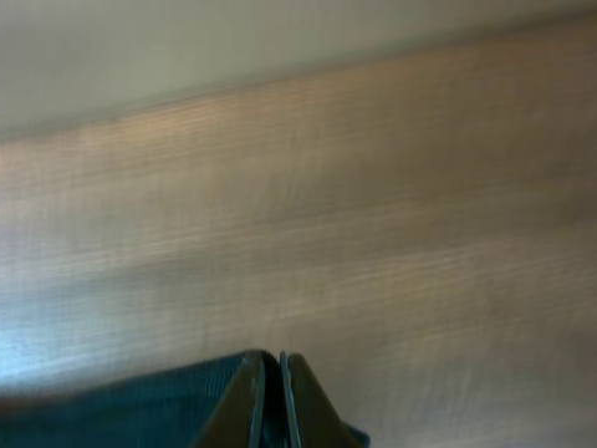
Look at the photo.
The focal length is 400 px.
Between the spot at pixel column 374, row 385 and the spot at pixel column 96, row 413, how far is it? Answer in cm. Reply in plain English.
About 14.3 cm.
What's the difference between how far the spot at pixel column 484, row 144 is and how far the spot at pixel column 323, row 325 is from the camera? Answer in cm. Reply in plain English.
Depth difference is 3.6 cm.
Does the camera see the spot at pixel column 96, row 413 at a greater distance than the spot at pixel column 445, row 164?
No
